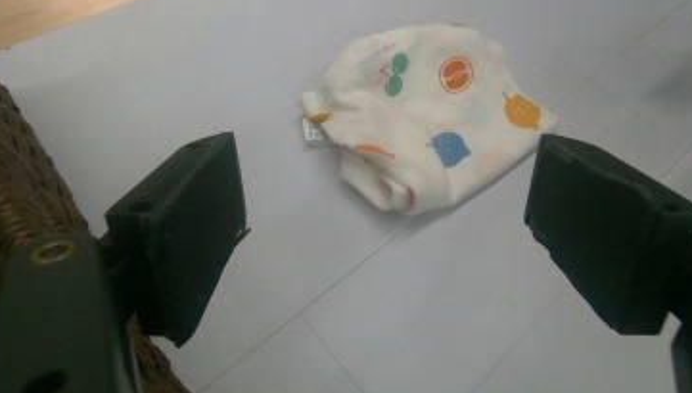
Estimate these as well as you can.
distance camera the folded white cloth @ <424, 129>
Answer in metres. About 0.285 metres.
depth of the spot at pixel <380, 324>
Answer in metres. About 0.226 metres.
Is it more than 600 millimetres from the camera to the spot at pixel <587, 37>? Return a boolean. False
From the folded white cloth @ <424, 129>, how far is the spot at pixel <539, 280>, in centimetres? About 12.2 centimetres.
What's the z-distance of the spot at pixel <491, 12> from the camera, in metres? About 0.378 metres.
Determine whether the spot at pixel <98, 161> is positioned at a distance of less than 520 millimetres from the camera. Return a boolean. True
